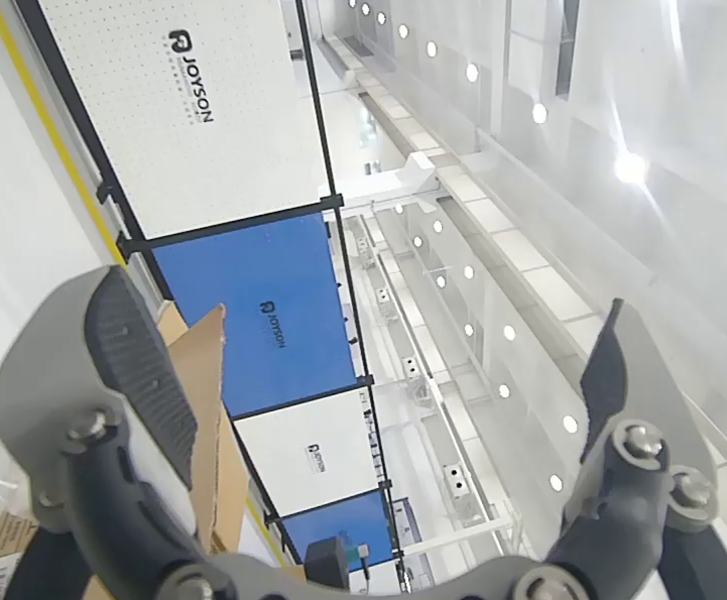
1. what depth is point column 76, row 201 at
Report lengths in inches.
About 84.0 inches.
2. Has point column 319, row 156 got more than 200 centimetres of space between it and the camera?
Yes.
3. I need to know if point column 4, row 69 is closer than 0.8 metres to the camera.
No.
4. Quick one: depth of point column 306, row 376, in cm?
About 343.1 centimetres.
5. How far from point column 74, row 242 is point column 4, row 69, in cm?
About 70.0 centimetres.
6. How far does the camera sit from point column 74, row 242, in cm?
About 202.9 centimetres.
